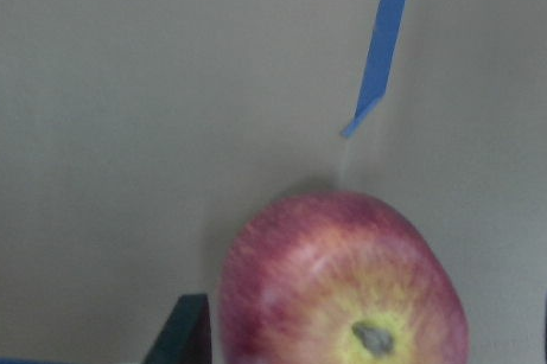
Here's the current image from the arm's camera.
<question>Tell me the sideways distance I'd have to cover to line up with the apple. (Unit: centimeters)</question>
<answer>Left 1.0 cm</answer>
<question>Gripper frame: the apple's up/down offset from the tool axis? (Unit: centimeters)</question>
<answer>Up 1.0 cm</answer>
